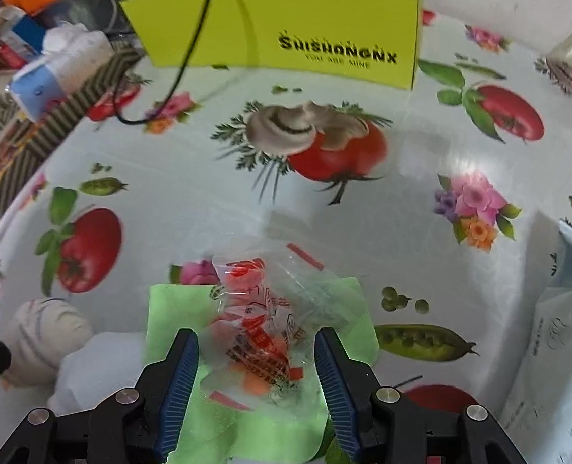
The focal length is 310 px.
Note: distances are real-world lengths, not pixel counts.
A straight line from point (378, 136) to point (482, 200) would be 80 millimetres long.
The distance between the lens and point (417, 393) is 122 millimetres.
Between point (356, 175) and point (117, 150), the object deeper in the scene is point (117, 150).
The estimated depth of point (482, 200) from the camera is 163 millimetres.
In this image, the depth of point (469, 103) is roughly 202 millimetres.
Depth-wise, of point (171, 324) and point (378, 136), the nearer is point (171, 324).
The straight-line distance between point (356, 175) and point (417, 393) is 125 millimetres.
